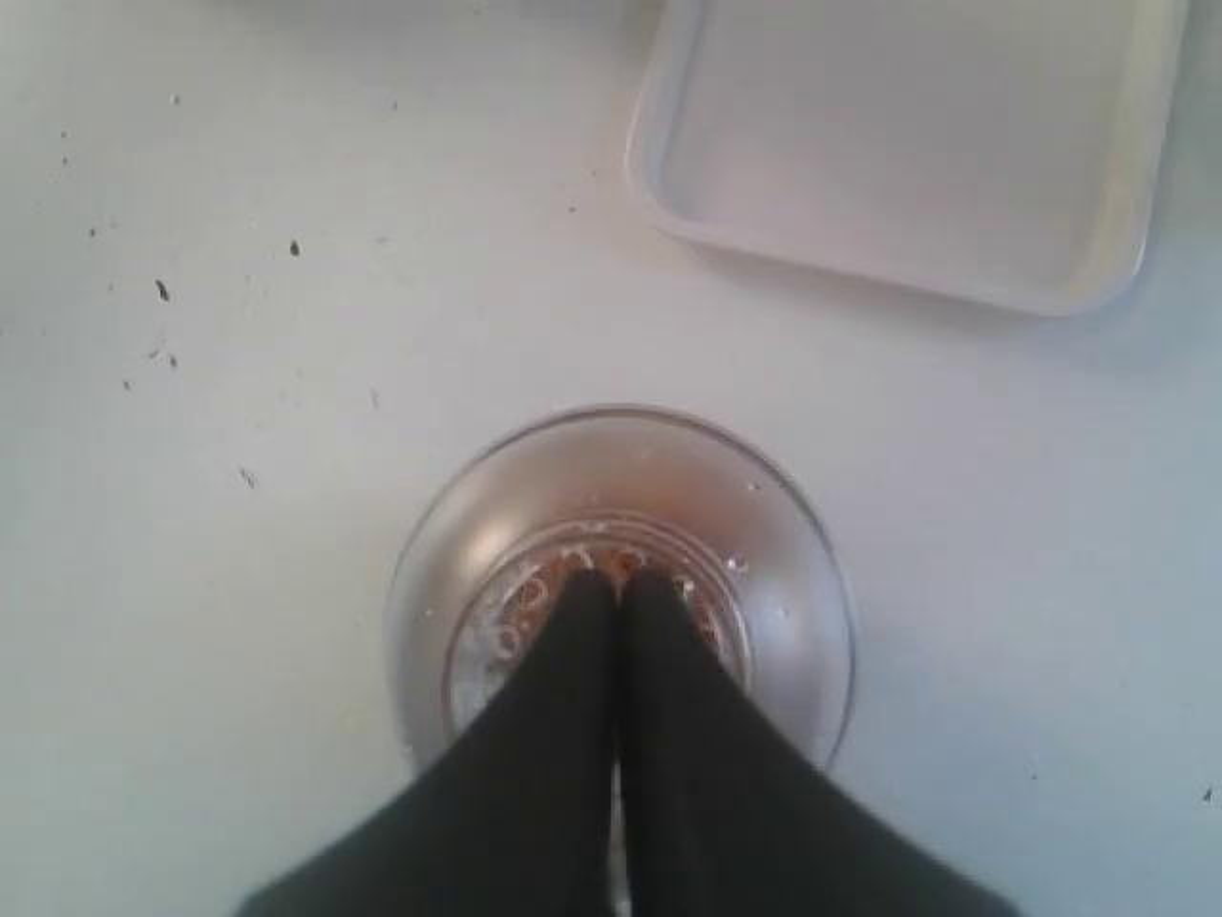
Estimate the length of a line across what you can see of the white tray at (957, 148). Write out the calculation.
Physical span ~ 18.0 cm
Opposite edges: (629, 157), (1158, 157)
Apparent span = 1158 - 629 = 529 px
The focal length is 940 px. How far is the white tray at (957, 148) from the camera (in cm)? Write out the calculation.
Depth = focal length * physical span / apparent span = 940 * 18.0 / 529 = 32.0 cm
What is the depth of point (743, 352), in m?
0.330
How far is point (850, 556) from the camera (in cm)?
31.5
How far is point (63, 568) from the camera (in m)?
0.342
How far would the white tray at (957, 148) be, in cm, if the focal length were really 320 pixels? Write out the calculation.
Depth = focal length * physical span / apparent span = 320 * 18.0 / 529 = 10.9 cm
